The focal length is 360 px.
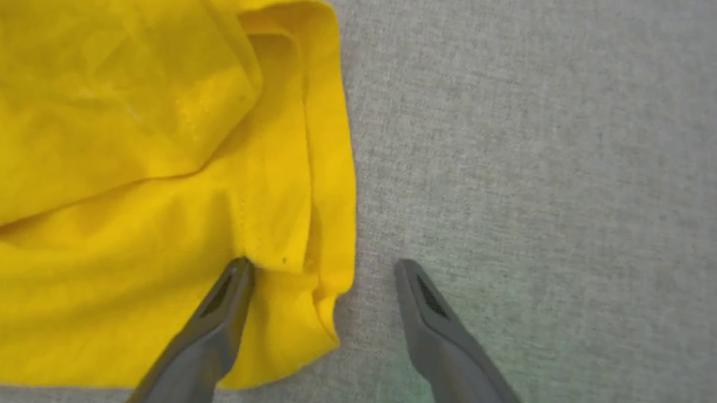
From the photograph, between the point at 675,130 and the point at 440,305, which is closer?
the point at 440,305

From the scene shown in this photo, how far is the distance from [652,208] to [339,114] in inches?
3.92

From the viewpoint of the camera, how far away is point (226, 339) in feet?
0.248

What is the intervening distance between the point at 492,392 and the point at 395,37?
0.104 metres

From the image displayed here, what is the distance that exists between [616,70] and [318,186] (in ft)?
0.362

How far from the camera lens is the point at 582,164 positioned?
0.117 metres

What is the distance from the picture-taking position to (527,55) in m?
0.126

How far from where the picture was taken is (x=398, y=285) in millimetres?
96

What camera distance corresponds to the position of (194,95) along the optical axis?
0.084 m

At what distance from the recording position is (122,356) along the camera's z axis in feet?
0.275

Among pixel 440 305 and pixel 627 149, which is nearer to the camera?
pixel 440 305

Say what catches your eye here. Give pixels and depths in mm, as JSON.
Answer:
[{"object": "garment", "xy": [78, 143], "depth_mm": 81}]

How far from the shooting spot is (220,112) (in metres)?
0.087

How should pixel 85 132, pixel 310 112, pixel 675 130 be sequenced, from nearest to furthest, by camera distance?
1. pixel 85 132
2. pixel 310 112
3. pixel 675 130

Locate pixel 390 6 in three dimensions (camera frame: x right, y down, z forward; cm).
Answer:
(1.0, -6.5, 12.4)

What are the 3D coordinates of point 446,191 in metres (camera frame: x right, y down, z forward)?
(0.025, -0.003, 0.107)

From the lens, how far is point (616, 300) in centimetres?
10.6

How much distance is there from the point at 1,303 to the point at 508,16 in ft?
0.566
